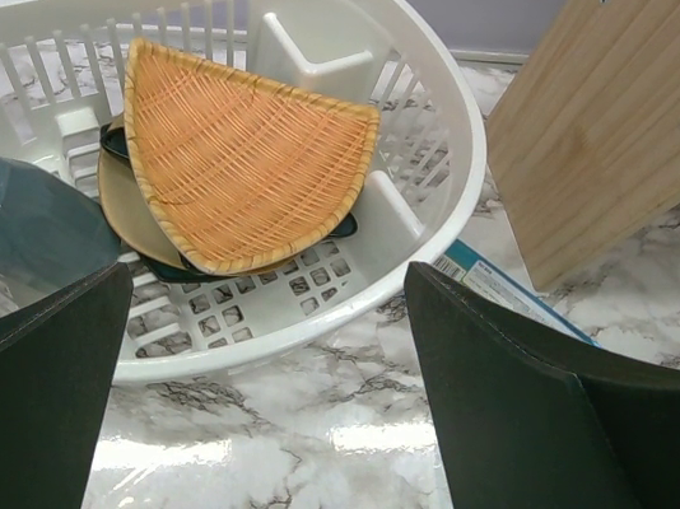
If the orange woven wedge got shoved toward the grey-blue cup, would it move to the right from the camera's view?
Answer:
no
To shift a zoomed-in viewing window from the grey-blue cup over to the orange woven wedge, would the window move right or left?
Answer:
right
